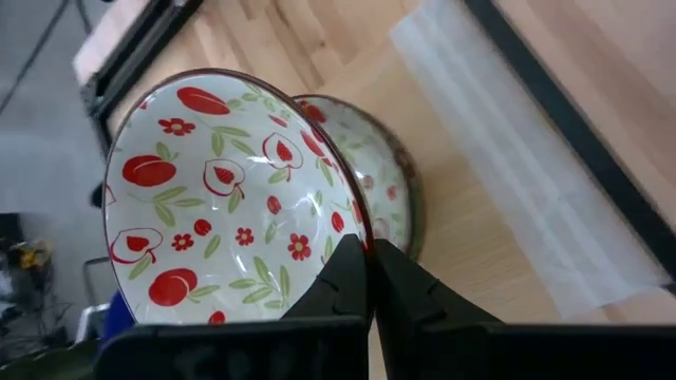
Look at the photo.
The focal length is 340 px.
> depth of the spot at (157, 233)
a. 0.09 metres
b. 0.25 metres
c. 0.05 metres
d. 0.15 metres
d
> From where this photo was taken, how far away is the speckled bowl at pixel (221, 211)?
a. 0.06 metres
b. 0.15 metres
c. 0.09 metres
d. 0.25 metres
b
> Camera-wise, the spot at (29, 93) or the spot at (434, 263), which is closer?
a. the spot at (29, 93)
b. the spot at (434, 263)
b
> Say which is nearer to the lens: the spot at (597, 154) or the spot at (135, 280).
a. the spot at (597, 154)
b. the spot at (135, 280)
b
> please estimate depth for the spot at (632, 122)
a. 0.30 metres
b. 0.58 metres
a
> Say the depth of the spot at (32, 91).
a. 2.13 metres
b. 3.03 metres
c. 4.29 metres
a
